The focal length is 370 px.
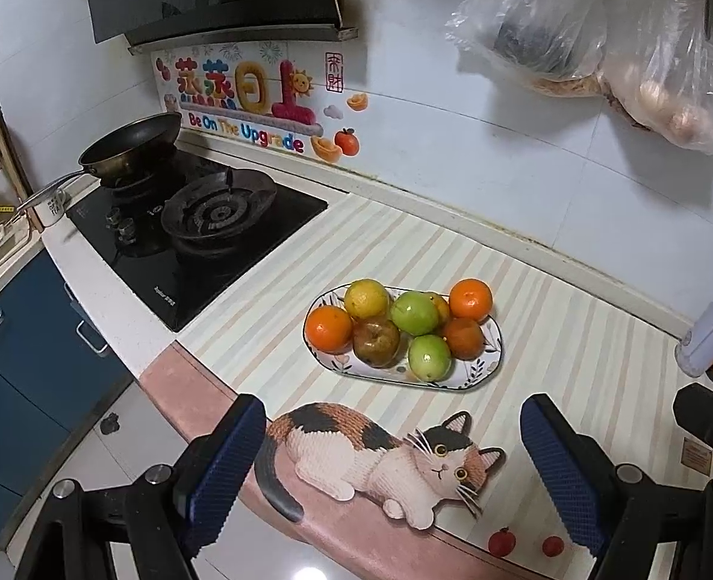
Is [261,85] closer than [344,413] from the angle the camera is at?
No

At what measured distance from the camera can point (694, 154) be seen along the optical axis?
32.8cm

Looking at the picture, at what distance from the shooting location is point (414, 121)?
1.974ft

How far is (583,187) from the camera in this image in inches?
19.14

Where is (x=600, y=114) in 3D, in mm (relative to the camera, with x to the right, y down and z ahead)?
(339, -253, 397)

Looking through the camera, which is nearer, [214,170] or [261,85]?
[261,85]

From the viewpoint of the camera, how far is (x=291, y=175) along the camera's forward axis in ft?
2.790

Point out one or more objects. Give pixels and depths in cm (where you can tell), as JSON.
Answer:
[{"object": "gas stove", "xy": [195, 240], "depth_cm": 62.7}, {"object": "oval patterned plate", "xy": [482, 369], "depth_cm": 47.3}, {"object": "frying pan", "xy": [132, 145]}]

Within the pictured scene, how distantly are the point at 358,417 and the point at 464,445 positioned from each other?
0.457 feet

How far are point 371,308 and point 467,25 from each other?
38.2cm

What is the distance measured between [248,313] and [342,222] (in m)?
0.265

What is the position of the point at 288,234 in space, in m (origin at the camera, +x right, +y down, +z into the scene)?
(-0.130, -0.105, 0.696)

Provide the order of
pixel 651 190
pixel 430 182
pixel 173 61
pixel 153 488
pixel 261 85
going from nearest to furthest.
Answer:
pixel 153 488 → pixel 651 190 → pixel 430 182 → pixel 261 85 → pixel 173 61

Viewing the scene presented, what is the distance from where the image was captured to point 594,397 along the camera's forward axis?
443mm

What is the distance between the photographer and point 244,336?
0.542m

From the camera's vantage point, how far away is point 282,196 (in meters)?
0.787

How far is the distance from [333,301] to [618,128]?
50.2 centimetres

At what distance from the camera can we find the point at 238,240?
686 mm
